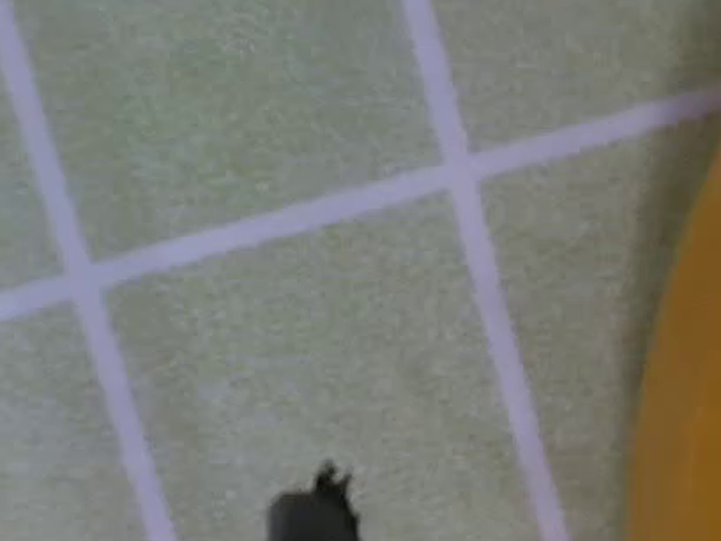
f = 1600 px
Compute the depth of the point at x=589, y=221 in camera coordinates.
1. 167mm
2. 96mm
1
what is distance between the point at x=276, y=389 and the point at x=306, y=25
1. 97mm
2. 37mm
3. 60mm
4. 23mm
2
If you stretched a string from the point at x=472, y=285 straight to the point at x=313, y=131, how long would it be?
23mm
